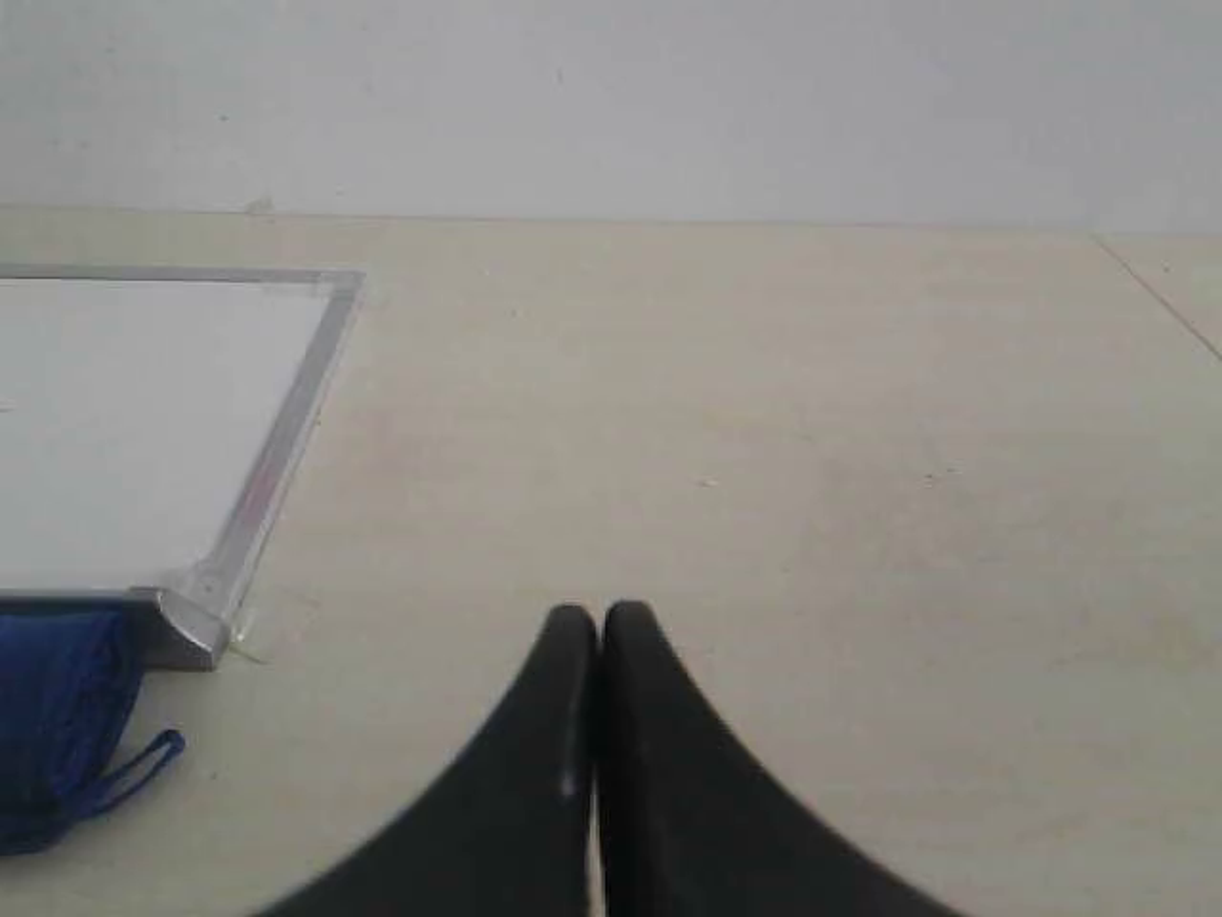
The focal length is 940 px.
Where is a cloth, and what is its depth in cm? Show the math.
Location: (58, 734)
Endpoints: (93, 602), (93, 818)
Apparent span = 818 - 602 = 216 px
True span ≈ 6.9 cm
Distance from the camera = focal length · true span / apparent span = 940 · 6.9 / 216 = 30.0 cm
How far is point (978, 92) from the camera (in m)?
0.612
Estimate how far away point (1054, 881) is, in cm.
27.6
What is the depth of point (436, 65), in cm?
60.4
